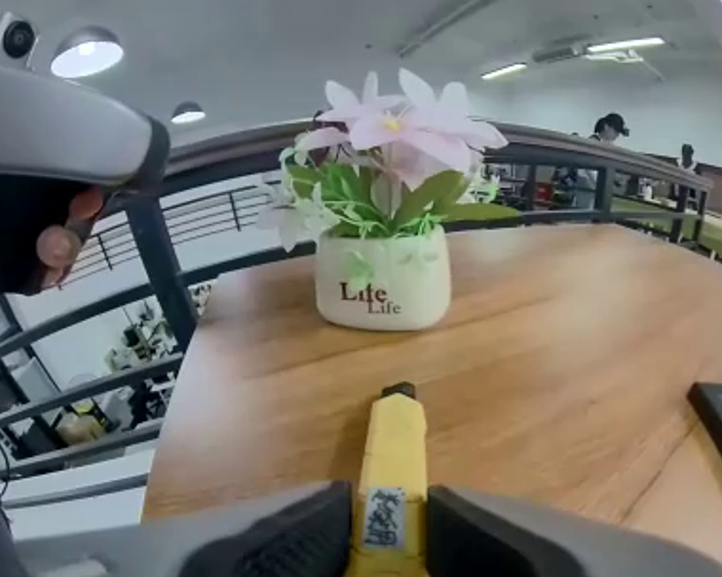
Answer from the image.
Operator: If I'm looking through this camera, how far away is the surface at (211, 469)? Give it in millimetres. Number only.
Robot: 132
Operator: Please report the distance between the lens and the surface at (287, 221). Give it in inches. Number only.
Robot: 8.6
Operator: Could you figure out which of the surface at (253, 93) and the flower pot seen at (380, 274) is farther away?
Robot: surface at (253, 93)
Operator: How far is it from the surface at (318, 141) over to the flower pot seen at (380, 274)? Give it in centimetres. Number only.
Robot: 10.5
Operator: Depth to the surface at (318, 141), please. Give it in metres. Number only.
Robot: 0.172
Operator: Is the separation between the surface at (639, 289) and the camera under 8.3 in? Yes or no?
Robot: No.
